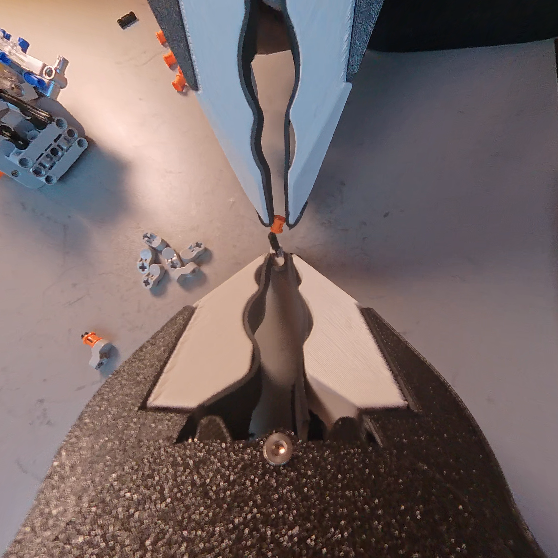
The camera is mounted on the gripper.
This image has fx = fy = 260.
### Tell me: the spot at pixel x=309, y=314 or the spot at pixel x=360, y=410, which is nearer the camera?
The spot at pixel x=360, y=410.

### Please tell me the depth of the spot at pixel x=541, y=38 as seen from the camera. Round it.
Roughly 7 inches.

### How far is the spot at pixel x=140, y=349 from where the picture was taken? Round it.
Roughly 3 inches.

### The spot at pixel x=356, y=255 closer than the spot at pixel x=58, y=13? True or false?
True.

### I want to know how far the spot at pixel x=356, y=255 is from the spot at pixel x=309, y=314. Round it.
Roughly 3 inches.

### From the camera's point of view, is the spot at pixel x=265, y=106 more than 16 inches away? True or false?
False.

